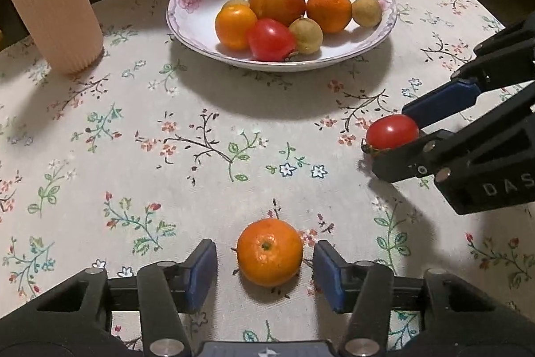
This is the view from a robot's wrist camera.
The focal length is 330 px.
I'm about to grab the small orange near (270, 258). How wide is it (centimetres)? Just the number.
3.0
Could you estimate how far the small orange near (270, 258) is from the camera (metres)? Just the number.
0.138
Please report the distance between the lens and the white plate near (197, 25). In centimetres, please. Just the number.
24.7
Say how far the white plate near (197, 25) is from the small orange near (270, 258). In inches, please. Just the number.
7.8
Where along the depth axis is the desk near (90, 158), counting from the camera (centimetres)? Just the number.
20.4
